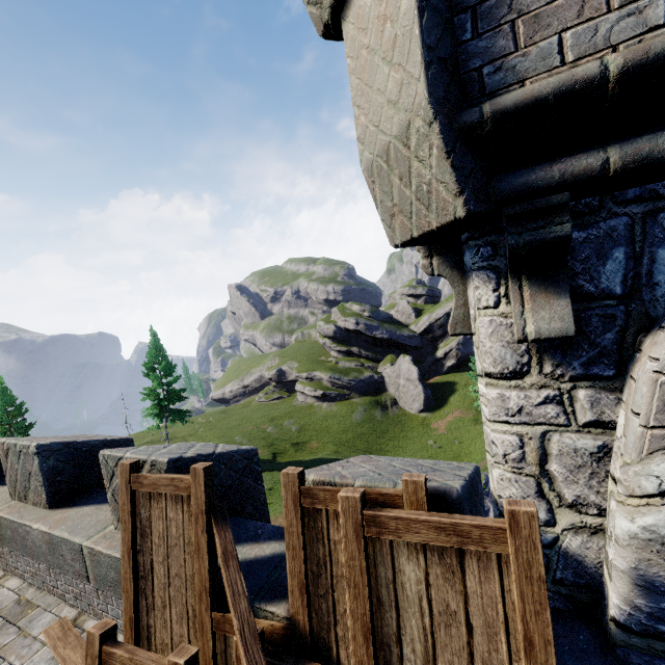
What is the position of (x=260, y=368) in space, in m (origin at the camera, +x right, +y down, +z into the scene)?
(-14.85, 7.37, 68.38)

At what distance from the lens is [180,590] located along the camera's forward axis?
9.93ft

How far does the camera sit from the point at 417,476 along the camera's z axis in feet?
7.51

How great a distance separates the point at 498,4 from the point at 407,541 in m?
3.07

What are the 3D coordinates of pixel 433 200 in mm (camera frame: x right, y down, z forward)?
(622, -814, 2043)

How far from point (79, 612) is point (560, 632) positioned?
5582 mm

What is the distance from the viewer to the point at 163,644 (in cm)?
307

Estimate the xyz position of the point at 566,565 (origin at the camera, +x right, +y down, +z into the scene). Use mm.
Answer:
(1675, 1668, 2377)

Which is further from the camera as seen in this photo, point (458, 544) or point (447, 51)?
point (458, 544)

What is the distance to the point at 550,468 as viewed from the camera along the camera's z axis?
2338mm

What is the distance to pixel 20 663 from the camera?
3.79 metres

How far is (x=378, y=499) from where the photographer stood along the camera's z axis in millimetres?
2344

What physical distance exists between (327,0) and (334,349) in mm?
58629

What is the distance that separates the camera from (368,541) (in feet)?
7.25

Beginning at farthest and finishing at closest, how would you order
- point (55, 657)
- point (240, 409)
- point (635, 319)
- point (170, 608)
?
point (240, 409)
point (55, 657)
point (170, 608)
point (635, 319)

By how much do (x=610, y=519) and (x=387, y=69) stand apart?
3.19m

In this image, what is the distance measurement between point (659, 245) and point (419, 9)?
6.16ft

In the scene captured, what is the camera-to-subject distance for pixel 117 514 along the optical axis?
4203 mm

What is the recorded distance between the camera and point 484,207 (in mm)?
1902

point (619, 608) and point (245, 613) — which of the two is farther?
point (245, 613)

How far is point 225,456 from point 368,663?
2787 mm

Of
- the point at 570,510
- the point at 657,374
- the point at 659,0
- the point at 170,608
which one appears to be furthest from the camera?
the point at 170,608
